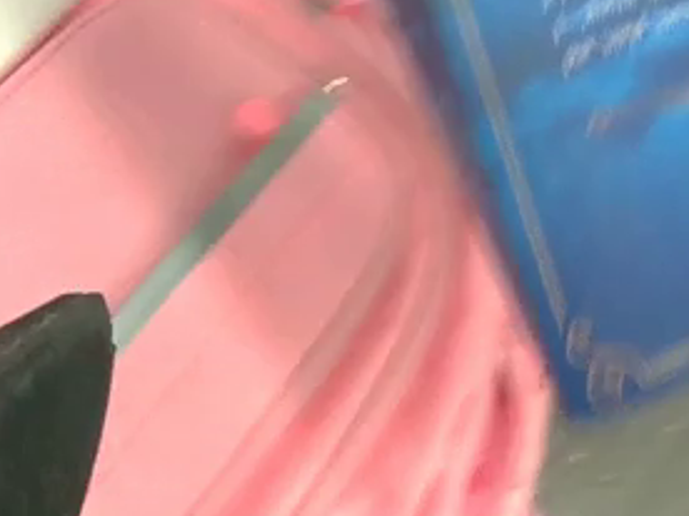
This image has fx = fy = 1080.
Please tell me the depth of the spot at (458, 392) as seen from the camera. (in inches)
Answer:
15.7 in, roughly.
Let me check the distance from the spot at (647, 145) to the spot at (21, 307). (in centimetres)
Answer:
~23.9 cm
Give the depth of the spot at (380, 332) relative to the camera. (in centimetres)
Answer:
The camera is 38.9 cm from the spot at (380, 332).
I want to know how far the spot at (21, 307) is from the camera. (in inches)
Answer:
14.4 in from the camera.
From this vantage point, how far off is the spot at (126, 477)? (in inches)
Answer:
Approximately 13.9 in.
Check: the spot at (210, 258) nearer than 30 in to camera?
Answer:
Yes
